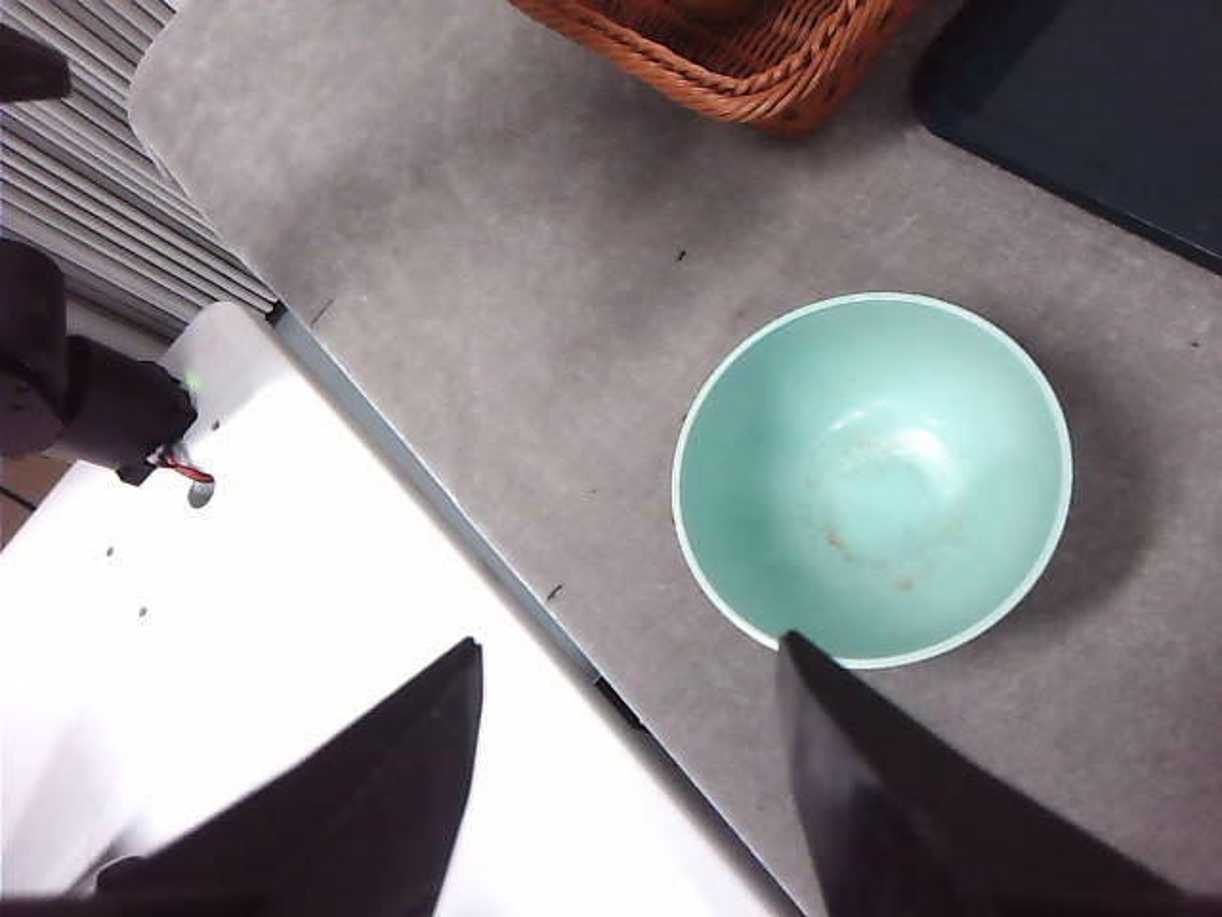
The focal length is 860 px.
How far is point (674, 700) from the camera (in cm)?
32.5
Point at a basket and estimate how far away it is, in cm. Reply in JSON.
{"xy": [812, 58], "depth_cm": 30.9}
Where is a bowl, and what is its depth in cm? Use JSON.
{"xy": [871, 486], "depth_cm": 31.5}
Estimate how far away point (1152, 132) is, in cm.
31.0
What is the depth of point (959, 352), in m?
0.29
